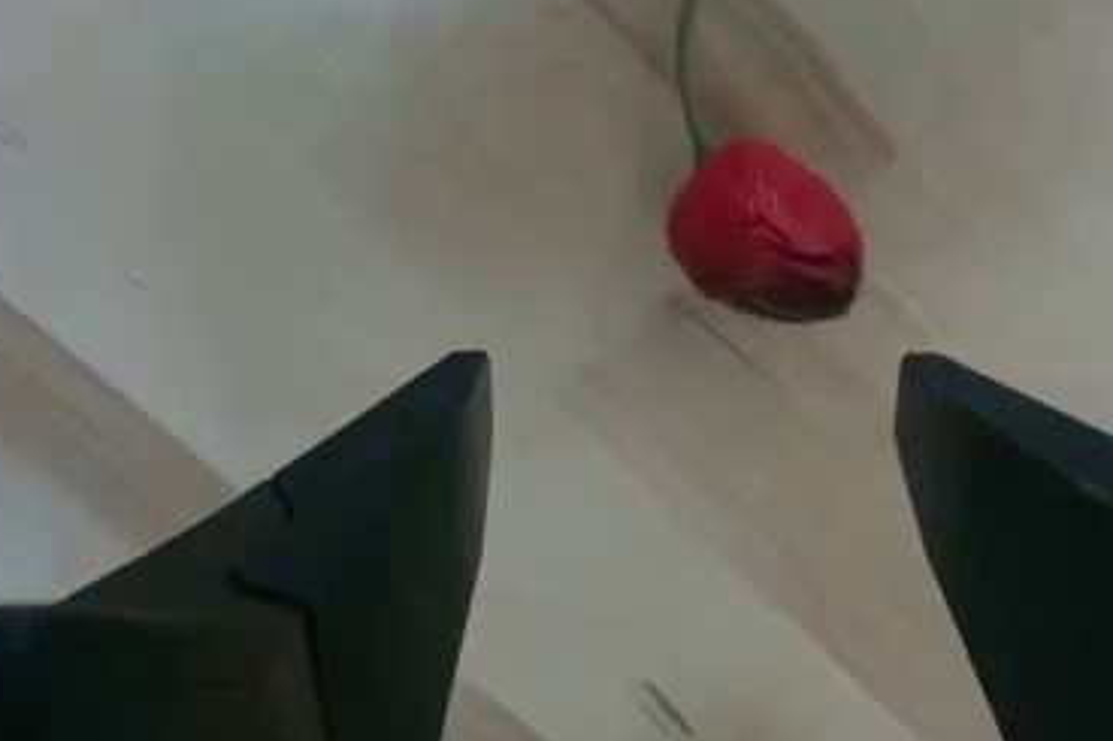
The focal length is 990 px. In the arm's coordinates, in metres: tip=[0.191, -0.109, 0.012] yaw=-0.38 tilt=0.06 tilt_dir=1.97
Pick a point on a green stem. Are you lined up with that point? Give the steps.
Green stem: pixel (688, 43)
Where the gripper would land: (713, 308)
Offset right in the image ≈ -0.004 m
Offset up in the image ≈ 0.036 m
Image right, in the arm's axes = (cos(yaw), sin(yaw)) = (cos(-0.38), sin(-0.38)) = (0.929, -0.371)
Image up, in the arm's axes = (-sin(yaw), cos(yaw)) = (0.371, 0.929)
Move = offset right · image right + offset up · image up = -0.004 · (0.929, -0.371) + 0.036 · (0.371, 0.929) = (0.010, 0.035) m
Goal = tip + move = (0.191, -0.109) + (0.010, 0.035) = (0.201, -0.074) m
Distance to move = √(0.010² + 0.035²) = 0.036 m
Lined up (within 0.02 m)? 0.036 ≥ 0.02, so no
